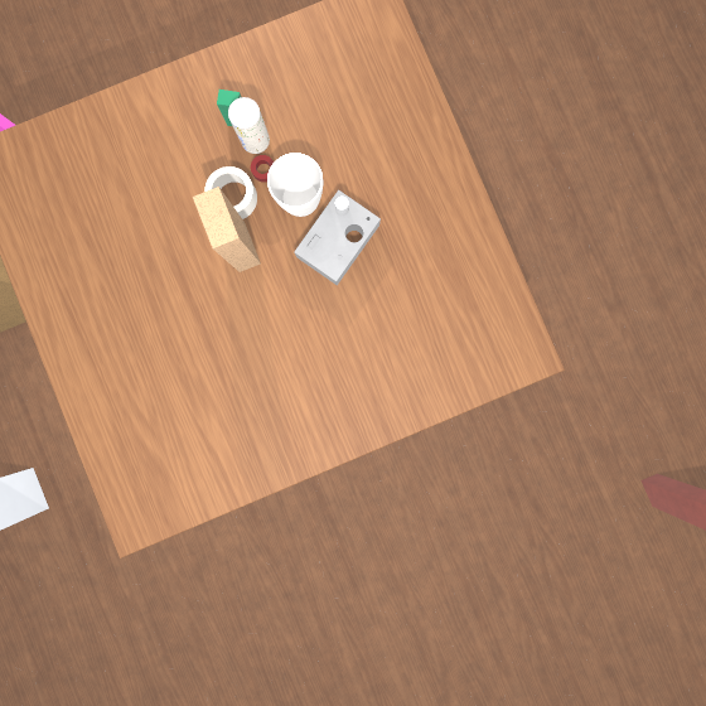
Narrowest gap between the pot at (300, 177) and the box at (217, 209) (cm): 8
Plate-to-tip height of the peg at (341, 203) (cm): 4
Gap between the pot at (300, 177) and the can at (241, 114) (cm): 8
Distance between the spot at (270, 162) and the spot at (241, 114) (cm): 12
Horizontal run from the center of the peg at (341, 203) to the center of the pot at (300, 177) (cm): 11
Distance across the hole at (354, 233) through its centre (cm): 4
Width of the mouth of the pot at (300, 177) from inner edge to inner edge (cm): 11
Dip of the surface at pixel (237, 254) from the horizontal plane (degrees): 90
